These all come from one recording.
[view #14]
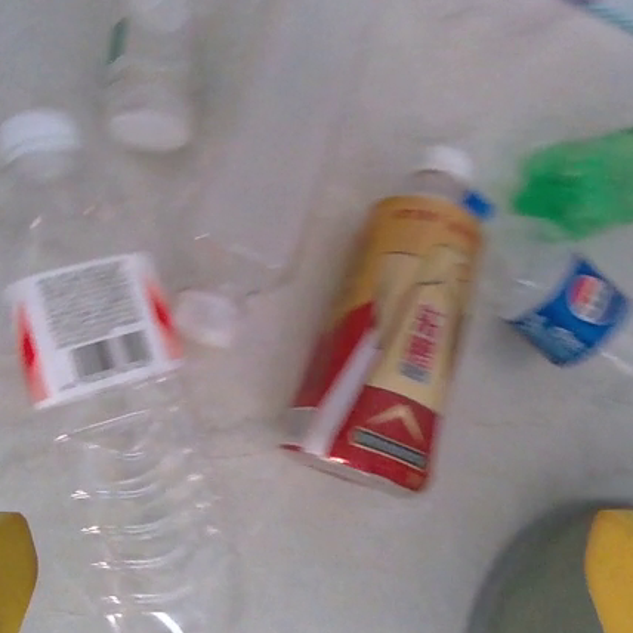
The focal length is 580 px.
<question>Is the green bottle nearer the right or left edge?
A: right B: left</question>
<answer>A</answer>
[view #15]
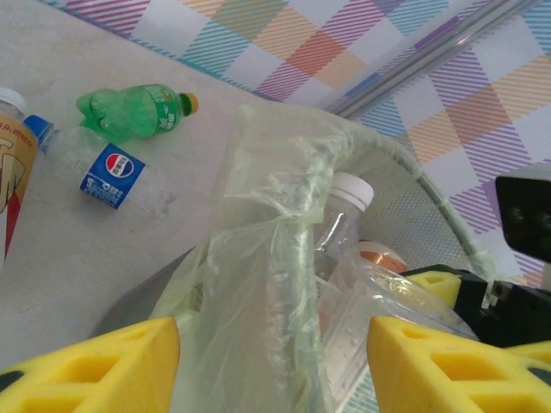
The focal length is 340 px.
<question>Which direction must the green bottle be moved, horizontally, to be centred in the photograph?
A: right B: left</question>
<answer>A</answer>
